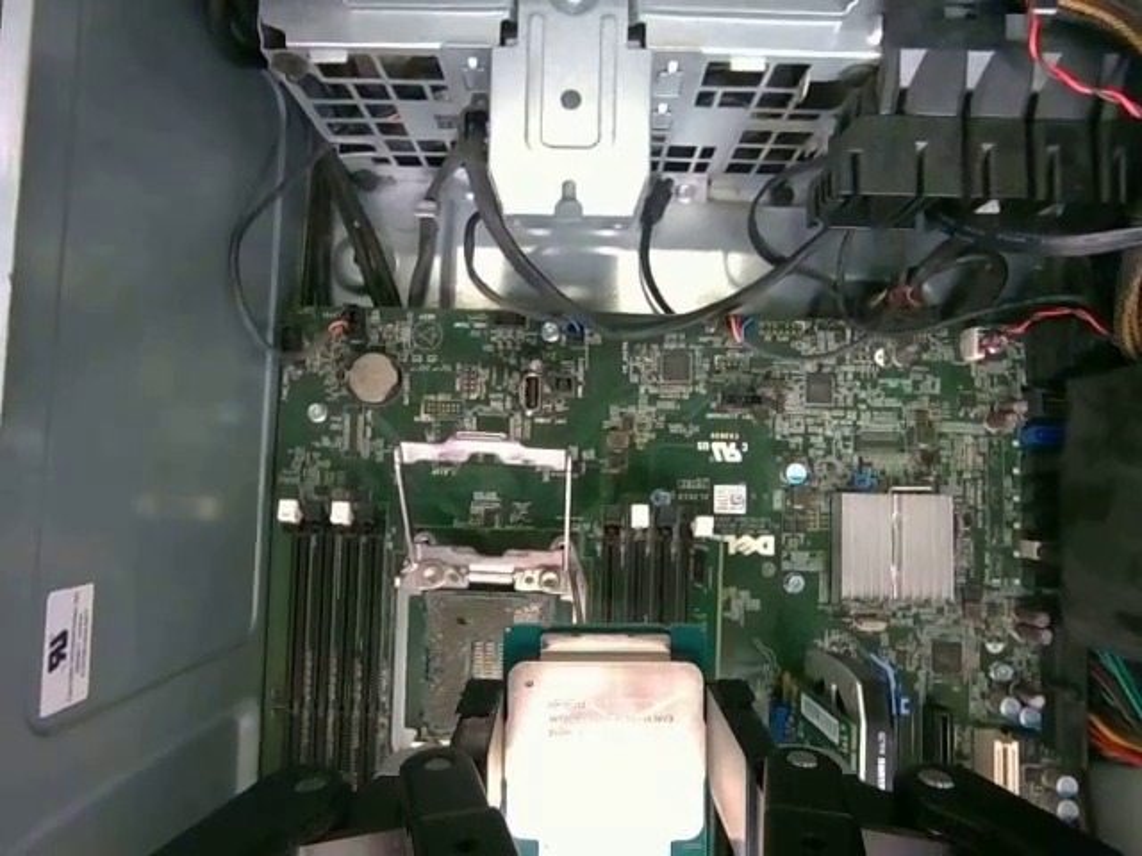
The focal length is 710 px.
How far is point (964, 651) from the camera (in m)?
0.28
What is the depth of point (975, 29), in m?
0.21
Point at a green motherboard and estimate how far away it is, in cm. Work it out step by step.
Pixel: (775, 498)
Edge pixels: (273, 540), (1020, 563)
Apparent size = √((1020 - 273)² + (563 - 540)²) = 747 px
True size ≈ 30.0 cm
Depth = focal length × true size / apparent size = 710 × 30.0 / 747 = 28.5 cm
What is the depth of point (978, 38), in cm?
20.9
